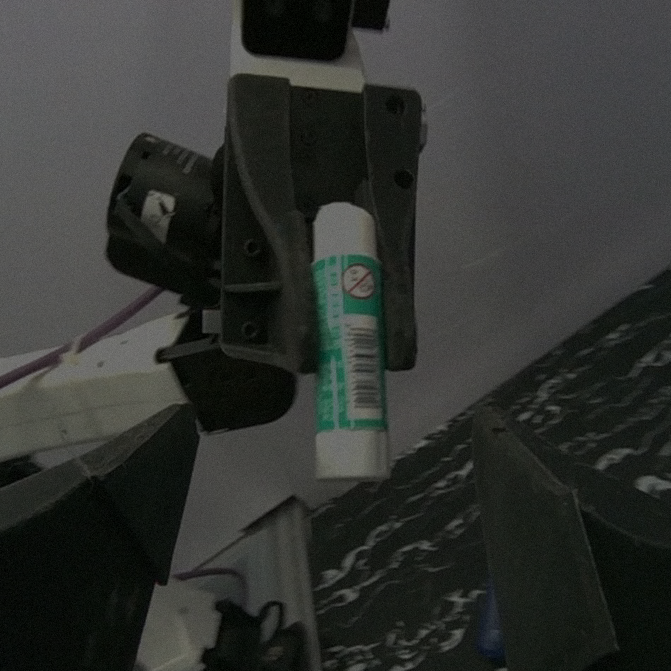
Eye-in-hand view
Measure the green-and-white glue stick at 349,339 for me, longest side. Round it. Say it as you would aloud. eight centimetres
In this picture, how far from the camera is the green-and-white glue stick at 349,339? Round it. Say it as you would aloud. sixteen centimetres
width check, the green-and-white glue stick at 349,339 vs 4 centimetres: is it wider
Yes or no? no
